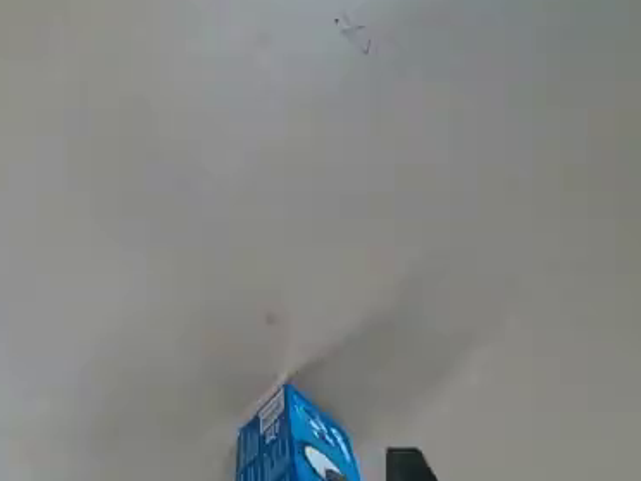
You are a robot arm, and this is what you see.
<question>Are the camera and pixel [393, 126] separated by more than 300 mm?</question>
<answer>Yes.</answer>
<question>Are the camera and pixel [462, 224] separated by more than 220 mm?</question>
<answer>Yes.</answer>
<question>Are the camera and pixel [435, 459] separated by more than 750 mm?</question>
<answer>No.</answer>
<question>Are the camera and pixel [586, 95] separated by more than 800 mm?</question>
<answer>No.</answer>
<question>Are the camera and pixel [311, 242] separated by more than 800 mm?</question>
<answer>No.</answer>
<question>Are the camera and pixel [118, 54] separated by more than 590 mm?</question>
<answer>No.</answer>
